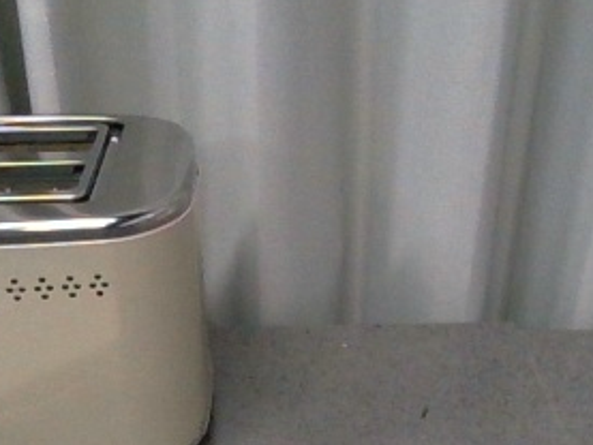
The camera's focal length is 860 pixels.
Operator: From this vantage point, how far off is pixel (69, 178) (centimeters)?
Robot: Its depth is about 44.7cm.
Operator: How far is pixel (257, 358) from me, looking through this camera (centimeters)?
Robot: 60.9cm.
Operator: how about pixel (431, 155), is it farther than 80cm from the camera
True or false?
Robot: false
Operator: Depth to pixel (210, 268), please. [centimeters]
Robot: It's roughly 67.0cm from the lens.
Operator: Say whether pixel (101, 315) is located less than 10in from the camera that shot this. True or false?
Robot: false
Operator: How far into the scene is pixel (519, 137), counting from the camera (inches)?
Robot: That's 24.5in.
